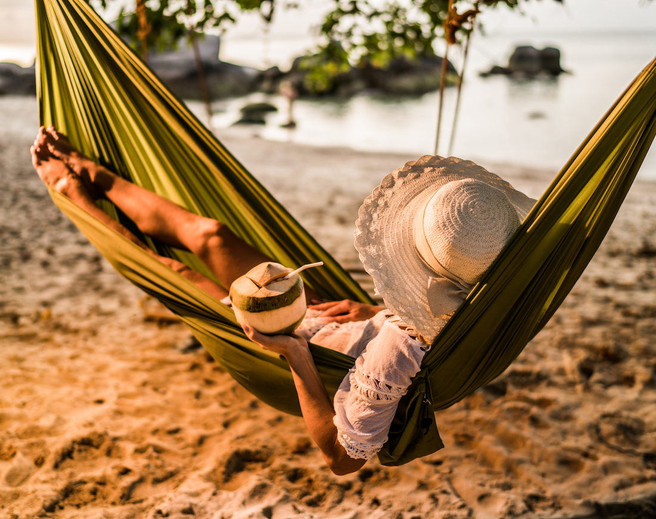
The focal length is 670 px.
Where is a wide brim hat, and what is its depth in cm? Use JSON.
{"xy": [399, 234], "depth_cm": 143.0}
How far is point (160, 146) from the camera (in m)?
2.117
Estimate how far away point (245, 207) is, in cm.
207.0
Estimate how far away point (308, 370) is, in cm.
144.4
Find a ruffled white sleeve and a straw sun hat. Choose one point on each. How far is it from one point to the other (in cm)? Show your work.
Ruffled white sleeve: at (375, 391), depth: about 134.9 cm
Straw sun hat: at (435, 235), depth: about 132.6 cm
Gap in the image plane: about 33.2 cm
Depth gap = 134.9 - 132.6 = 2.3 cm
Straight-line distance = sqrt(gap in the image plane^2 + depth gap^2) = sqrt(33.2^2 + 2.3^2) = 33.3 cm
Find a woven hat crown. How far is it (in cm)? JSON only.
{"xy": [467, 227], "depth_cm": 132.3}
